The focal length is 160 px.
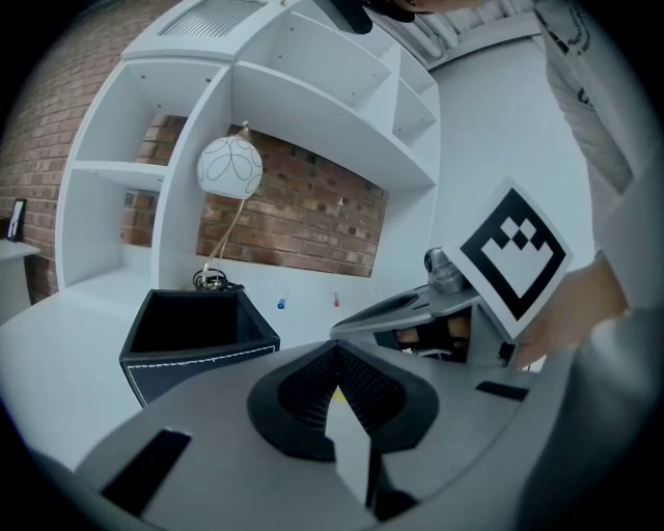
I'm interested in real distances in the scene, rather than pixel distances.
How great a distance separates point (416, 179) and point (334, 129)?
348 mm

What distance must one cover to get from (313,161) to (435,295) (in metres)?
0.643

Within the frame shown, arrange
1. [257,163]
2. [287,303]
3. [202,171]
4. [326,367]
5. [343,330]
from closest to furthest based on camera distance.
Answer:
[326,367], [343,330], [202,171], [257,163], [287,303]

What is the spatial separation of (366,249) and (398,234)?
0.188 meters

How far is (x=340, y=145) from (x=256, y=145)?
0.974 feet

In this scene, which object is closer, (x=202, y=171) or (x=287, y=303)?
(x=202, y=171)

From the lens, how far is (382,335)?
0.335 feet

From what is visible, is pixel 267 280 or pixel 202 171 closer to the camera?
pixel 202 171

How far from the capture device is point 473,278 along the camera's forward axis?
0.202 feet

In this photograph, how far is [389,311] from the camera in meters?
0.120

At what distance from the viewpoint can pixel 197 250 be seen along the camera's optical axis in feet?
1.380

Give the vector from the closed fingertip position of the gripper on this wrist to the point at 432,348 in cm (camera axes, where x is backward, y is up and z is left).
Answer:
(2.0, -0.7, -5.9)

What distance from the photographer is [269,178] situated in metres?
0.493

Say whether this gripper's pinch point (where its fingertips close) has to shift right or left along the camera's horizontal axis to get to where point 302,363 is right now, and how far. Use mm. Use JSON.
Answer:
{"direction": "left", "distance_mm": 24}

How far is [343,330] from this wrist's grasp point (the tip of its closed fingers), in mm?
19

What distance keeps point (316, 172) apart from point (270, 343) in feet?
2.089

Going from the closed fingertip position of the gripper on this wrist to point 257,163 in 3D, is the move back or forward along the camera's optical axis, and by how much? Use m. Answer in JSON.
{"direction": "forward", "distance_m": 0.145}

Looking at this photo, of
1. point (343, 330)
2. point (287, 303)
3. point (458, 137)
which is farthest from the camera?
point (458, 137)

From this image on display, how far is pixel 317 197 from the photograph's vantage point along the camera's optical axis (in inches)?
23.51

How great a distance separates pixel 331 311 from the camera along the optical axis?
0.442m

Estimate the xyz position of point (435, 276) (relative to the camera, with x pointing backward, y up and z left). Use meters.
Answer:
(-0.102, -0.010, -0.073)

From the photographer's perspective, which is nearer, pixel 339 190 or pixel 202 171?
pixel 202 171

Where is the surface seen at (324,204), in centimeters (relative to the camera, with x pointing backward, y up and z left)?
(-61.7, 23.6, 4.2)

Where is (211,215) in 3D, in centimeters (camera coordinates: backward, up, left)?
(-42.5, 15.5, 40.4)

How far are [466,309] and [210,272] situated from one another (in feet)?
1.492

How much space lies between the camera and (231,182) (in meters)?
0.229

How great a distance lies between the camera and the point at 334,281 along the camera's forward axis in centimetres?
62.2
